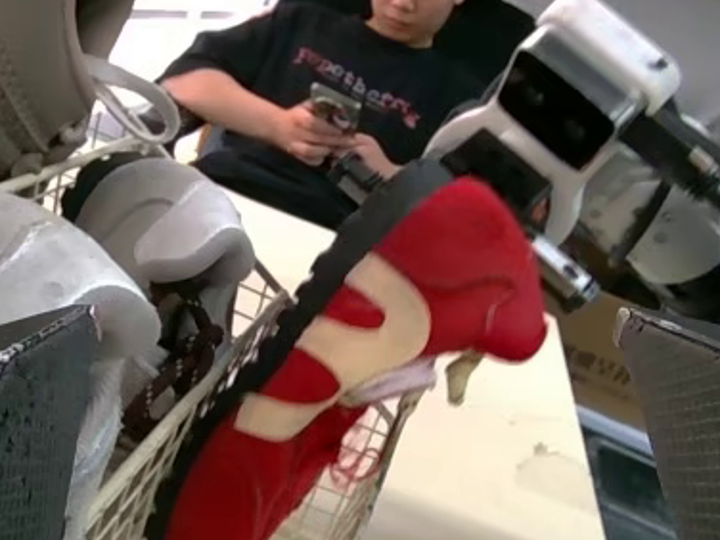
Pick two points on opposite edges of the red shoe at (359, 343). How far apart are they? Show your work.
True size ≈ 14.0 cm
Edges: (157, 495), (516, 227)
Size in pixels = √((516 - 157)² + (495 - 227)²) = 448 px
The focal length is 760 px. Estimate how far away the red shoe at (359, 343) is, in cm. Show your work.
Depth = focal length · true size / size in pixels = 760 · 14.0 / 448 = 23.8 cm
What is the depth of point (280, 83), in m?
1.23
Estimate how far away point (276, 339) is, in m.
0.23
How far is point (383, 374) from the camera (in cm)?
22.7
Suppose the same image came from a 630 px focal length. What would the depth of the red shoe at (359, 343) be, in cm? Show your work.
Depth = focal length · true size / size in pixels = 630 · 14.0 / 448 = 19.7 cm
